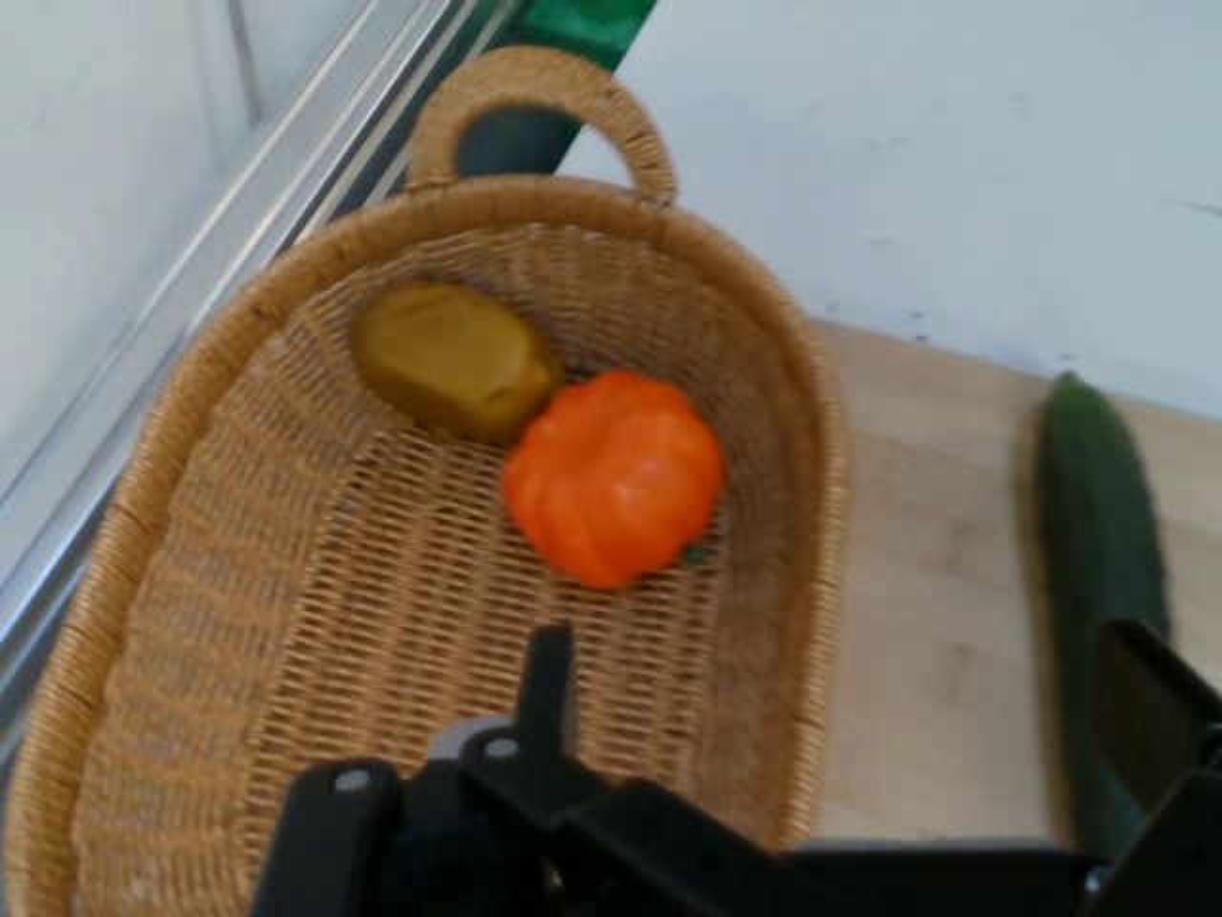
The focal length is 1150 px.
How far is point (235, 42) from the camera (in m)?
0.631
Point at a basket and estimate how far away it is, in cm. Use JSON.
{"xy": [821, 478], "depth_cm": 38.5}
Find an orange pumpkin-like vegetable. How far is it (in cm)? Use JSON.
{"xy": [613, 478], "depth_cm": 39.9}
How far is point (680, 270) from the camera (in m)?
0.455
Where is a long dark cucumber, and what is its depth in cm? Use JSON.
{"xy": [1104, 554], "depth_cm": 39.5}
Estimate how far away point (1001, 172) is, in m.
0.532
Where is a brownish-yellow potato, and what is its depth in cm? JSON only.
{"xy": [453, 358], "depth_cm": 43.9}
